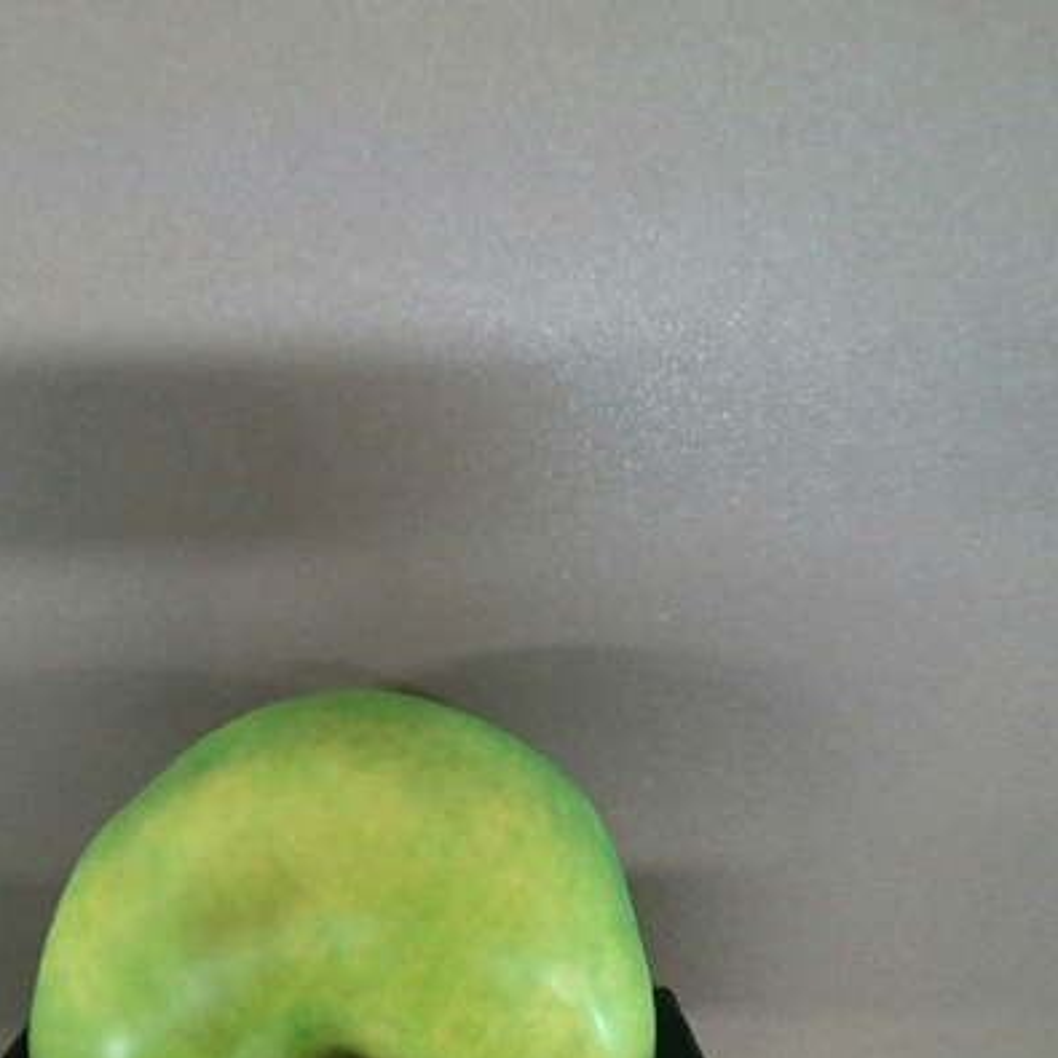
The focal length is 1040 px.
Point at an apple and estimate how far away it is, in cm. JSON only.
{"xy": [344, 1011], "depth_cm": 11.3}
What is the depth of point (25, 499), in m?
0.164
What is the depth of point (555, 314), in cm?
15.9
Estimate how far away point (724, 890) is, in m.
0.179
